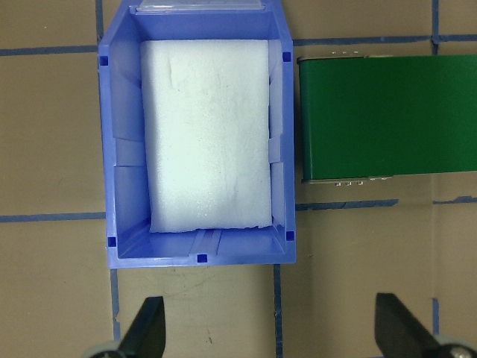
Aligning the claw with the white foam at (206, 86) in the end effector's frame takes 6 centimetres left and 15 centimetres up.
Looking down the gripper's axis, the fingertips are behind the white foam at (206, 86) by 33 centimetres.
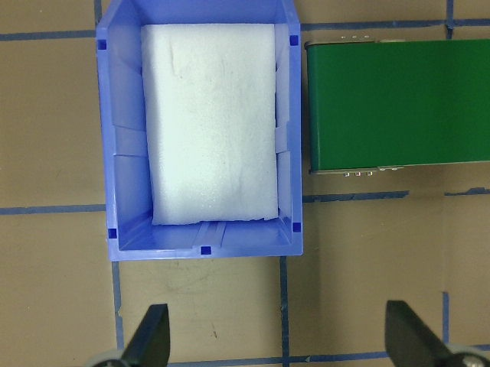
Aligning the claw with the white foam at (210, 73) in the end effector's frame takes 6 centimetres left and 17 centimetres up.
Looking down the gripper's axis, the fingertips are behind the white foam at (210, 73) by 32 centimetres.
